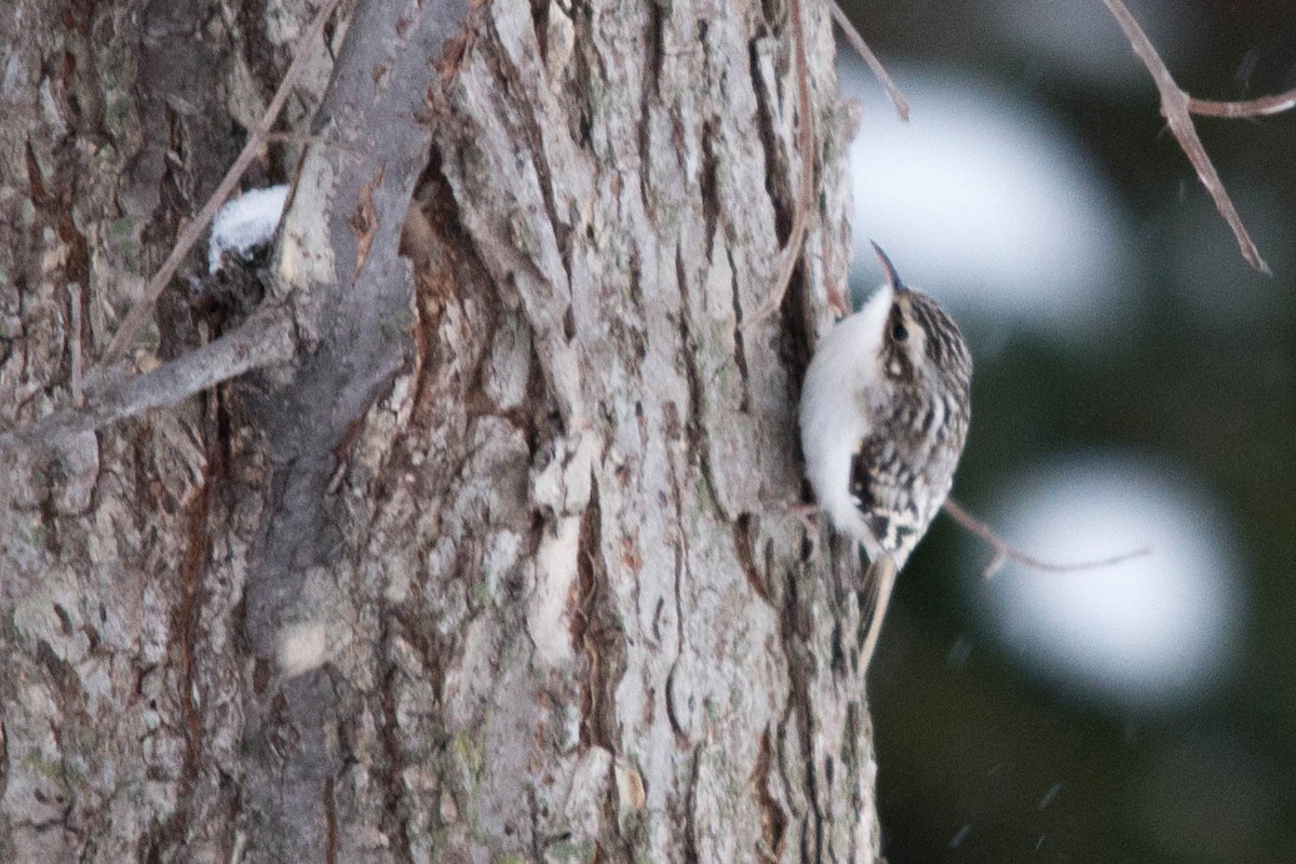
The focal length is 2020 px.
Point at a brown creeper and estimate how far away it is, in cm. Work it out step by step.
Location: (887, 417)
Edges: (876, 244), (879, 611)
Apparent size = √((879 - 876)² + (611 - 244)²) = 367 px
Real size ≈ 11.2 cm
Distance from the camera = focal length · real size / apparent size = 2020 · 11.2 / 367 = 61.6 cm
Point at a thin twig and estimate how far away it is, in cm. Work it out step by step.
Location: (1017, 554)
Edges: (945, 511), (1149, 552)
Apparent size = √((1149 - 945)² + (552 - 511)²) = 208 px
Real size ≈ 5.9 cm
Distance from the camera = focal length · real size / apparent size = 2020 · 5.9 / 208 = 57.3 cm
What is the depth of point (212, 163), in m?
0.484
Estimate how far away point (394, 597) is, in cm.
48.5
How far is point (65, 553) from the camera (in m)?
0.487
